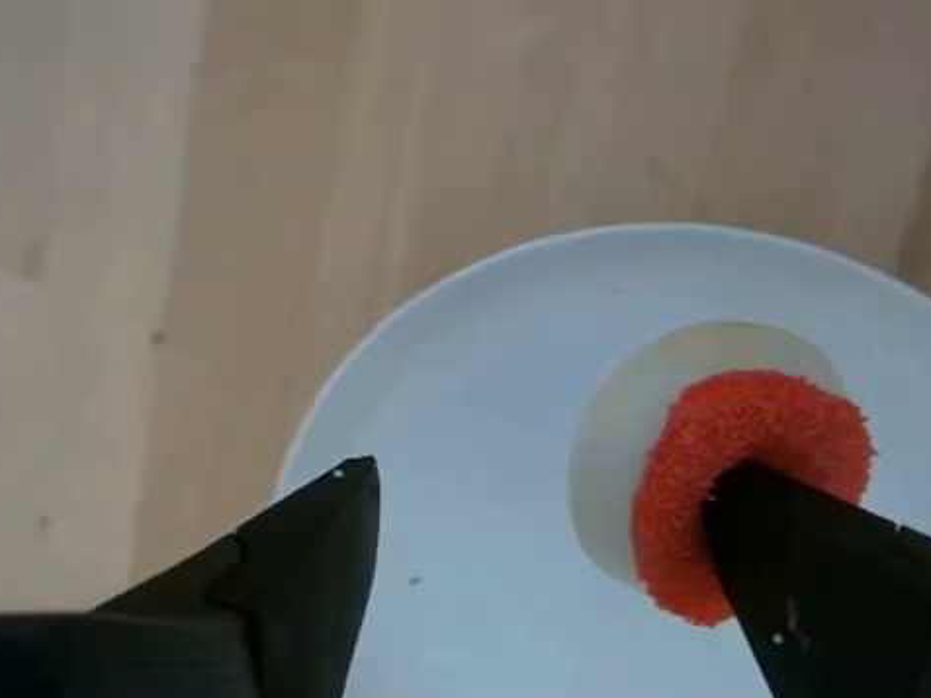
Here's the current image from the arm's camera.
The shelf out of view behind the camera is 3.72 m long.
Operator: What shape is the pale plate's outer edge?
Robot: The plate's outer edge is curved, like part of a circle.
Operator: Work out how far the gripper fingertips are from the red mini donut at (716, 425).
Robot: 3.1 centimetres
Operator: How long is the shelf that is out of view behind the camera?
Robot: The shelf is 3.72 m long.
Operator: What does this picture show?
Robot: A black gripper is over a pale round plate on a wooden surface, with one of its fingers at a fuzzy red ring-shaped object.
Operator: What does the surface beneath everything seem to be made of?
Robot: Light-coloured wood.
